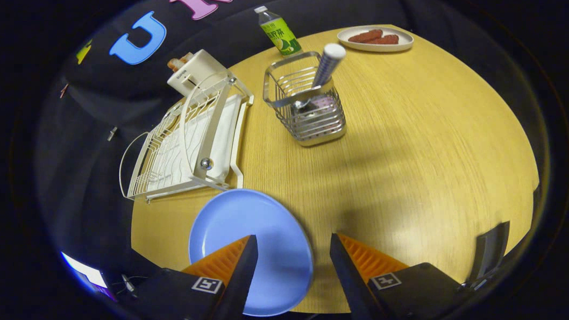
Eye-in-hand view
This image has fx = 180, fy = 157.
what depth is the white toaster seen at (195, 71) at
Answer: about 37.7 cm
Which one is less deep in the scene, the blue plate seen at (271, 238) or pixel (220, 148)?
Answer: the blue plate seen at (271, 238)
What is the distance between the camera and the wooden table seen at (418, 152)?
Answer: about 15.5 cm
Who is nearer to the camera, pixel (274, 169) or pixel (297, 134)?
Answer: pixel (297, 134)
Measure how far the white toaster seen at (195, 71) and pixel (297, 134) are from each other.
Answer: about 39.3 cm
depth of pixel (260, 94) relative to pixel (230, 134), how much more
Answer: about 5.6 cm
